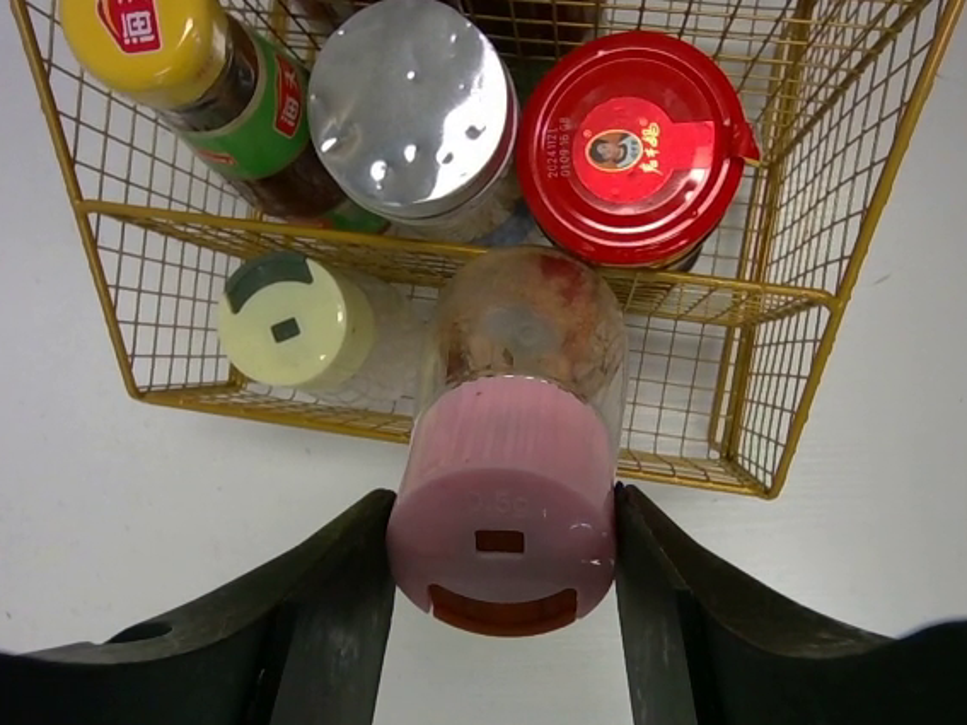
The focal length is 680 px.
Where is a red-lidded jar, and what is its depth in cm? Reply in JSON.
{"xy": [630, 149], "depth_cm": 19.4}
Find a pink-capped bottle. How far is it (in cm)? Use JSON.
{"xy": [502, 539], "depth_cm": 12.5}
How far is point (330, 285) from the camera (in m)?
0.233
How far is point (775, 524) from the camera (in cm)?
37.0
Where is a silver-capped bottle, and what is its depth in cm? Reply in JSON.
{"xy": [411, 106], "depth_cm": 18.4}
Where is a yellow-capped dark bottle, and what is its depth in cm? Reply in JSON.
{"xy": [152, 38], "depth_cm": 14.5}
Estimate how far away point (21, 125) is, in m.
0.387
